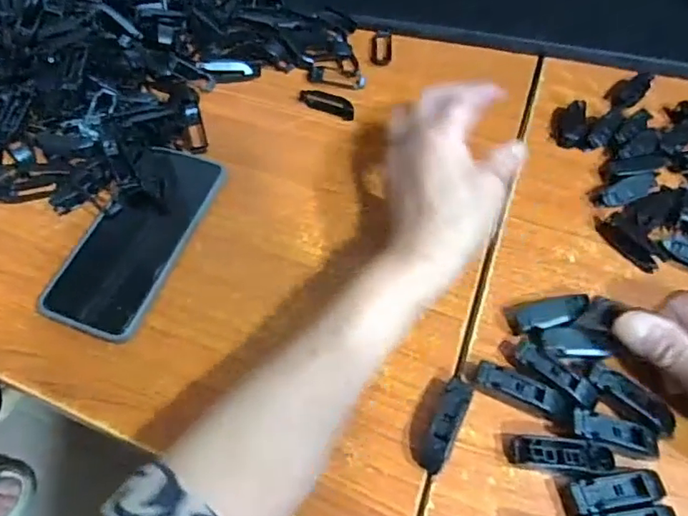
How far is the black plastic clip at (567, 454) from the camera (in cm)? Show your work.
Opposite edges: (505, 448), (615, 460)
Real size ≈ 6.5 cm
Size in pixels = sqrt((615 - 505)^2 + (460 - 448)^2) = 111 px
Focal length ≈ 540 px
Depth = focal length * real size / size in pixels = 540 * 6.5 / 111 = 31.6 cm
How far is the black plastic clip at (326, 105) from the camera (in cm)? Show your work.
Opposite edges: (299, 92), (354, 113)
Real size ≈ 5.5 cm
Size in pixels = sqrt((354 - 299)^2 + (113 - 92)^2) = 59 px
Depth = focal length * real size / size in pixels = 540 * 5.5 / 59 = 50.3 cm
